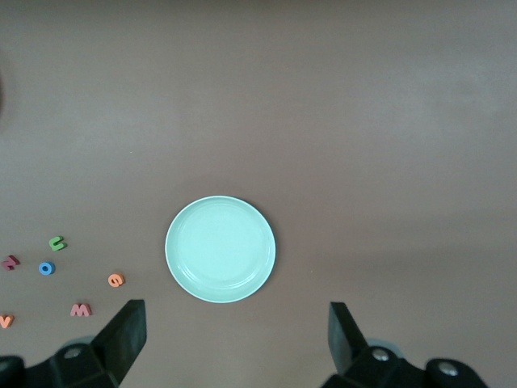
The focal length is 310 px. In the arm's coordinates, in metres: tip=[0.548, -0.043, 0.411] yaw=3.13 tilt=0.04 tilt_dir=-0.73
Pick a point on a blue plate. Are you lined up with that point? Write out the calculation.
Blue plate: pixel (220, 240)
Going straight down, the gripper lands at: (258, 207)
Offset right in the picture ≈ -0.073 m
Offset up in the picture ≈ -0.060 m
Picture right, in the arm's axes = (cos(yaw), sin(yaw)) = (cos(3.13), sin(3.13)) = (-1.000, 0.012)
Picture up, in the arm's axes = (-sin(yaw), cos(yaw)) = (-0.012, -1.000)
Move = offset right × picture right + offset up × picture up = -0.073 × (-1.000, 0.012) + (-0.060) × (-0.012, -1.000) = (0.074, 0.059) m
New position = tip + move = (0.548, -0.043) + (0.074, 0.059) = (0.622, 0.016) m
Length of the move = √(0.074² + 0.059²) = 0.095 m
Lined up (within 0.02 m)? 0.095 ≥ 0.02, so no
